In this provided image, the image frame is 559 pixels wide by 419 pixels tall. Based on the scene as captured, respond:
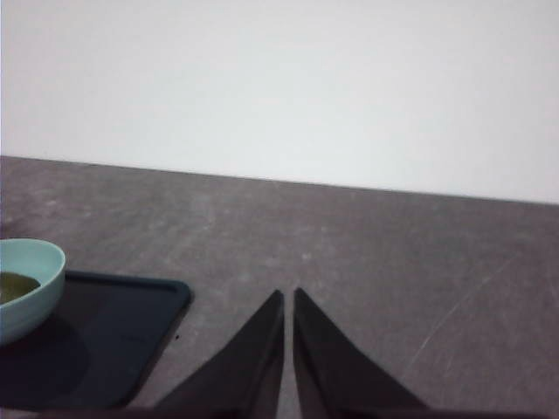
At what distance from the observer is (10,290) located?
0.314 meters

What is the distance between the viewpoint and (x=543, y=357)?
343 mm

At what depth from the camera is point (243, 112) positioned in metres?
0.703

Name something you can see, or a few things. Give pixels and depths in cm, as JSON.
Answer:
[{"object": "avocado", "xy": [16, 285], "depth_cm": 32.0}, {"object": "tray", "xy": [97, 335], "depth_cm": 34.3}]

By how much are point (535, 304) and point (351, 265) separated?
0.195 metres

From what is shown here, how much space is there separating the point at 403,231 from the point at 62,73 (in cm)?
66.7

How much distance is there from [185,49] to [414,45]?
0.378 metres

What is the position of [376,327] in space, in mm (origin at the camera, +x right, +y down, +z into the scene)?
(84, 112, 370)

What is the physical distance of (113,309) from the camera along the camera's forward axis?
1.239ft

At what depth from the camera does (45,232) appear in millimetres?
522

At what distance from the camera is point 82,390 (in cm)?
28.9

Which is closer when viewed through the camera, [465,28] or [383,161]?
[465,28]

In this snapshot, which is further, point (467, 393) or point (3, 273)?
point (3, 273)

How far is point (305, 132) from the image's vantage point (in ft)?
2.294

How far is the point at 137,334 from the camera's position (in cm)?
34.6

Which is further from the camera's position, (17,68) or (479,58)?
(17,68)

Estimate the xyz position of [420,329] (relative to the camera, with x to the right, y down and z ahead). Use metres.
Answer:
(0.126, 0.114, 0.371)

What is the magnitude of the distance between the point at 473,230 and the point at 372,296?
9.58 inches
